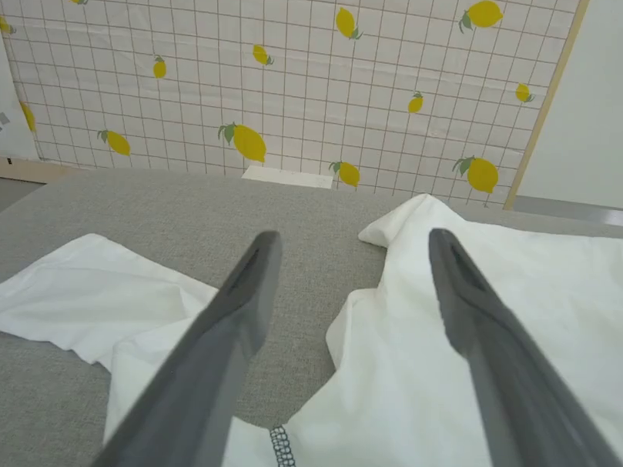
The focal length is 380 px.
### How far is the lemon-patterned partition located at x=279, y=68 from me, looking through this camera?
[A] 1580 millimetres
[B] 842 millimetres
B

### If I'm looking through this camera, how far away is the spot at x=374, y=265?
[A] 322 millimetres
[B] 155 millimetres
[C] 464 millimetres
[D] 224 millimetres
A

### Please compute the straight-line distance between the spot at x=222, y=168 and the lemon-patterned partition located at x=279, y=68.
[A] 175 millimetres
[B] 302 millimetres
B

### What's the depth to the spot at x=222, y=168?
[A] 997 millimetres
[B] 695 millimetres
A

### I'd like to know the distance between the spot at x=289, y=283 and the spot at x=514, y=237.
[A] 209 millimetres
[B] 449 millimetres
A

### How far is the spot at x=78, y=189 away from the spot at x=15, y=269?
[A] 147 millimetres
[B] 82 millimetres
A

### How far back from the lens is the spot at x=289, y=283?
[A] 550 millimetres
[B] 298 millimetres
B

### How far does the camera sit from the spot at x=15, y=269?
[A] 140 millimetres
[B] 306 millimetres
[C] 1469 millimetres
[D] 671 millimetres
B

